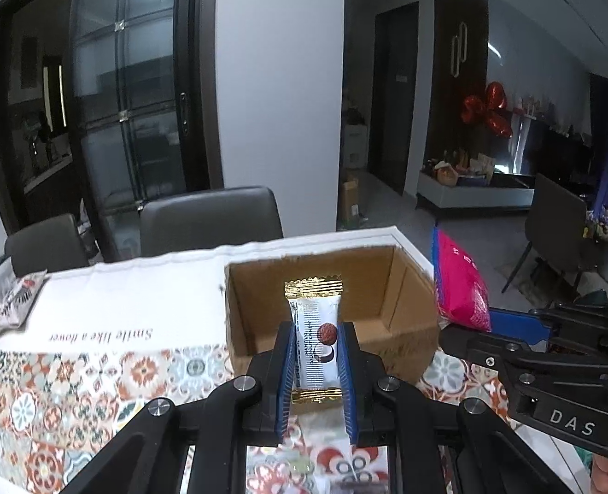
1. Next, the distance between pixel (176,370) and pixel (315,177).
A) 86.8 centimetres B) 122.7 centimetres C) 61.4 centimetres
B
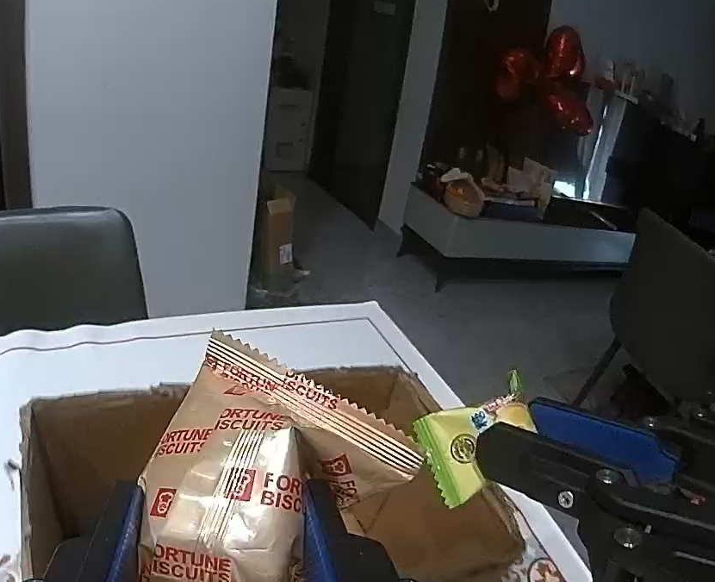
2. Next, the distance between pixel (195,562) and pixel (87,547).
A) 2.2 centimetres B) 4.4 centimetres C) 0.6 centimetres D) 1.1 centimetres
A
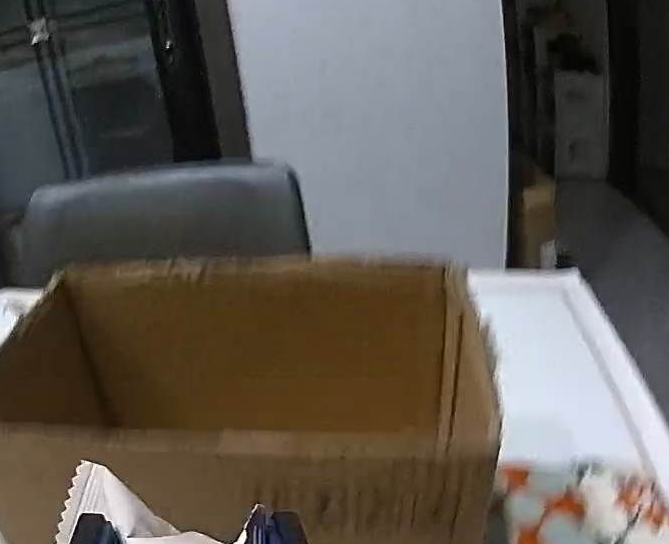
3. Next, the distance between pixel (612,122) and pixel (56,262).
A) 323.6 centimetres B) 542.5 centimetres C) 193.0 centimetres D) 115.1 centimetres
A
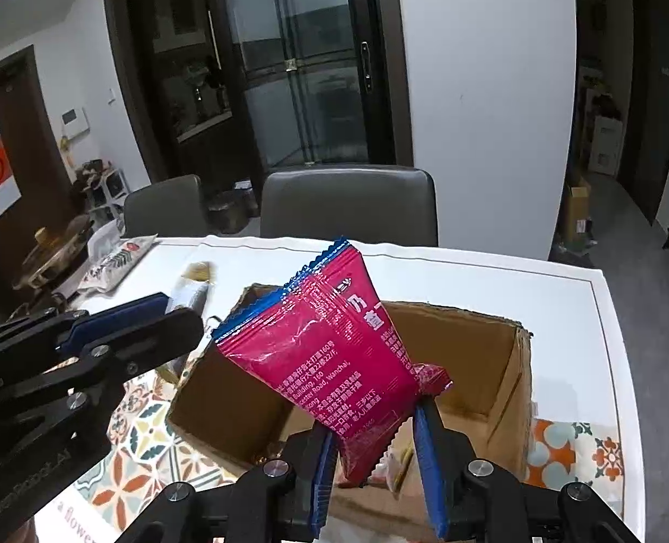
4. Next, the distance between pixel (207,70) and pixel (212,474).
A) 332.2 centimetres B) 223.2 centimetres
A
